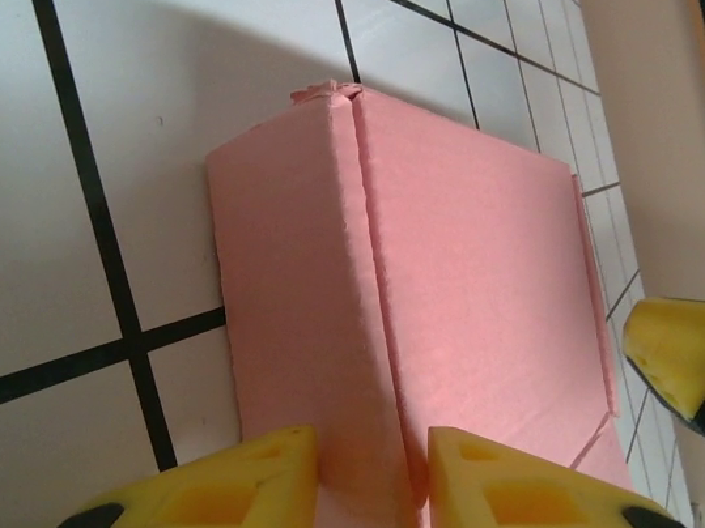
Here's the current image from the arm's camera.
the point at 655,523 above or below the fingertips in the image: Below.
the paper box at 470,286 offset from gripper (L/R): Right by 2 cm.
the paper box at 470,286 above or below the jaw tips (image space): Above.
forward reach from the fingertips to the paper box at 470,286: 4 cm.
